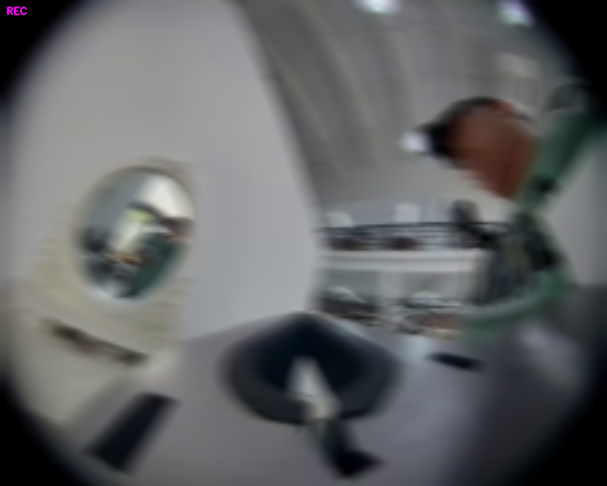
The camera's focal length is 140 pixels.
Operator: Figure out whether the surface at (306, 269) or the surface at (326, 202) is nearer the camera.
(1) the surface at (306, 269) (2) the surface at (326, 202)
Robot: 1
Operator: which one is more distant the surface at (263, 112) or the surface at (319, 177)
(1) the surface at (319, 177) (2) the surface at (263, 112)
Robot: 1
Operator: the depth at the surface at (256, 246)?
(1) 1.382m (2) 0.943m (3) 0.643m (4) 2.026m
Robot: 2
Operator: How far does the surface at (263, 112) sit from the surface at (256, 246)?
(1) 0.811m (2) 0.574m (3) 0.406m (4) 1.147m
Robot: 4
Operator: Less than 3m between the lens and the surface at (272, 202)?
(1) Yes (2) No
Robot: 1
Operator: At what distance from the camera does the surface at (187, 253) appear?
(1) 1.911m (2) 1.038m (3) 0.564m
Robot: 3
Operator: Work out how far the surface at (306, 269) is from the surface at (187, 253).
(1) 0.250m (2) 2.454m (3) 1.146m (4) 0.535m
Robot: 3
